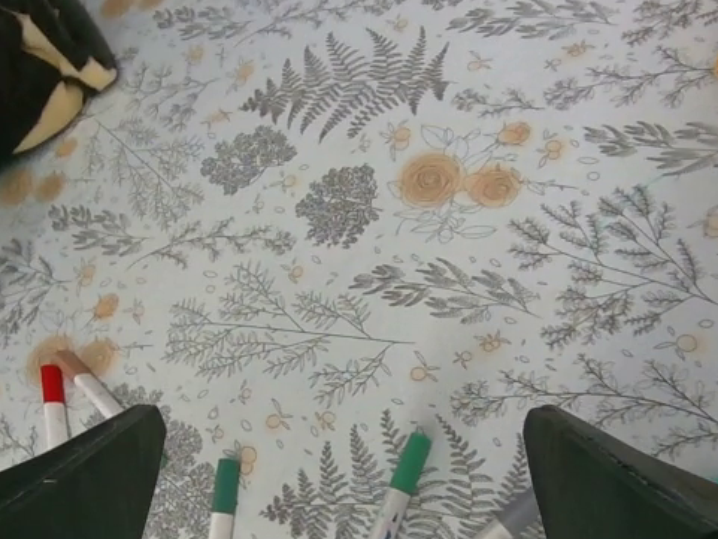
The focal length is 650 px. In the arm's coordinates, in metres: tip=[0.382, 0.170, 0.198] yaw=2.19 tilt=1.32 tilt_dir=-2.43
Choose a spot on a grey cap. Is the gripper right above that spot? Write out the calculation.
Grey cap: at (518, 515)
Where the gripper would land: (475, 532)
Gap right in the image ≈ 0.020 m
Gap up in the image ≈ 0.006 m
Image right, in the arm's axes = (cos(yaw), sin(yaw)) = (cos(2.19), sin(2.19)) = (-0.580, 0.814)
Image up, in the arm's axes = (-sin(yaw), cos(yaw)) = (-0.814, -0.580)
Move = gap right × image right + gap up × image up = 0.020 × (-0.580, 0.814) + 0.006 × (-0.814, -0.580) = (-0.016, 0.013) m
Goal = tip + move = (0.382, 0.170) + (-0.016, 0.013) = (0.366, 0.183) m
Distance to move = √((-0.016)² + 0.013²) = 0.021 m
Lined up (within 0.02 m)? 0.021 ≥ 0.02, so no
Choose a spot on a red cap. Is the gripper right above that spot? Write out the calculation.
Red cap: at (51, 384)
Where the gripper would land: (475, 532)
Gap right in the image ≈ -0.275 m
Gap up in the image ≈ 0.110 m
Image right, in the arm's axes = (cos(yaw), sin(yaw)) = (cos(2.19), sin(2.19)) = (-0.580, 0.814)
Image up, in the arm's axes = (-sin(yaw), cos(yaw)) = (-0.814, -0.580)
Move = gap right × image right + gap up × image up = -0.275 × (-0.580, 0.814) + 0.110 × (-0.814, -0.580) = (0.070, -0.288) m
Goal = tip + move = (0.382, 0.170) + (0.070, -0.288) = (0.452, -0.118) m
Distance to move = √(0.070² + (-0.288)²) = 0.296 m
Lined up (within 0.02 m)? 0.296 ≥ 0.02, so no
